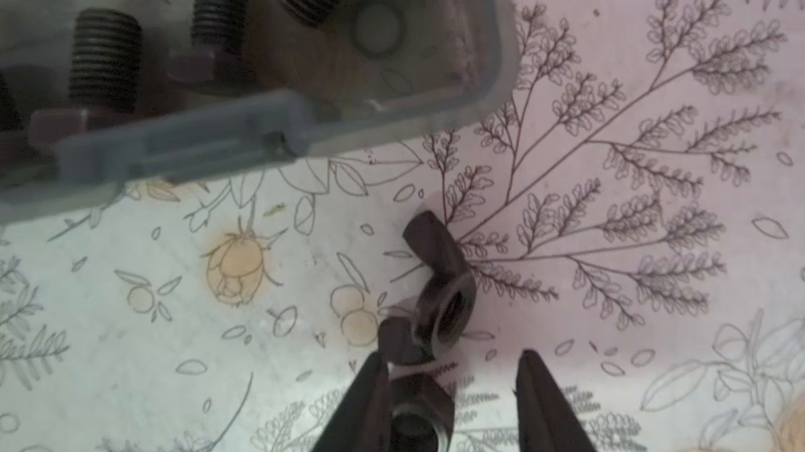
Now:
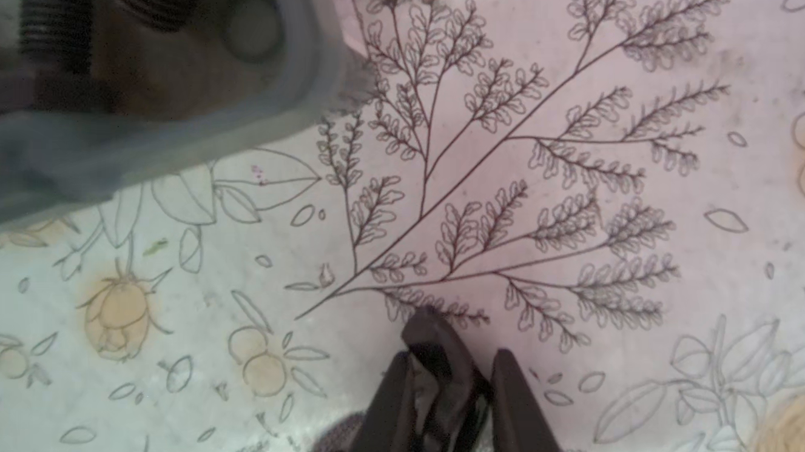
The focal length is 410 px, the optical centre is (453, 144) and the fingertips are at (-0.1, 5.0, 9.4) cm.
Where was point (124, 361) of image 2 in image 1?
[237, 306]
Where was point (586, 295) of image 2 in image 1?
[644, 282]
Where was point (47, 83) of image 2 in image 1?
[221, 63]
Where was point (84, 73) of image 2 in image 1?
[239, 56]
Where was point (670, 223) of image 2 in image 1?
[721, 226]
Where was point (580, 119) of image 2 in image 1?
[650, 130]
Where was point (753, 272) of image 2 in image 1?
[790, 274]
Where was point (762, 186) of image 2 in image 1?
[803, 200]
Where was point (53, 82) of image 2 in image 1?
[222, 62]
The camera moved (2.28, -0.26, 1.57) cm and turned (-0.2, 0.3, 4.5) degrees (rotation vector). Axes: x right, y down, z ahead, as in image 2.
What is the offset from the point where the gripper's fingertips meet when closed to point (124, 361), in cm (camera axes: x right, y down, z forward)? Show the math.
In image 1: (237, 306)
Lens distortion: small
With the camera's turn undone = (237, 306) rotated by (0.2, -0.3, -4.5) degrees = (248, 321)
Disparity in x = 248 − 124 = 124 px
Pixels from centre = 248 − 453 = -205 px
Depth = (focal length × move right − pixels from centre × move ahead) / disparity = (410 × 2.28 − (-205) × 1.57) / 124 = (934.8 − (-321.85)) / 124 = 1256.65 / 124 = 10.1 cm
Right of the camera ≈ -8.1 cm
Down from the camera ≈ 5.0 cm
From the fingertips = (right, down, depth) − fingertips = (-8.1, 5.0, 10.1) − (-0.1, 5.0, 9.4) = (-8.0, 0.0, 0.7) cm
Would the fingertips close on that exact spot? no
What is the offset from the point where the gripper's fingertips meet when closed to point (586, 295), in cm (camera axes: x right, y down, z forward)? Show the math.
In image 1: (644, 282)
Lens distortion: small
With the camera's turn undone = (644, 282) rotated by (0.2, -0.3, -4.5) degrees = (651, 265)
Disparity in x = 651 − 586 = 65 px
Pixels from centre = 651 − 453 = 198 px
Depth = (focal length × move right − pixels from centre × move ahead) / disparity = (410 × 2.28 − 198 × 1.57) / 65 = (934.8 − 310.86) / 65 = 623.94 / 65 = 9.6 cm
Right of the camera ≈ 3.1 cm
Down from the camera ≈ 3.3 cm
From the fingertips = (right, down, depth) − fingertips = (3.1, 3.3, 9.6) − (-0.1, 5.0, 9.4) = (3.2, -1.7, 0.2) cm
Would the fingertips close on that exact spot? maybe
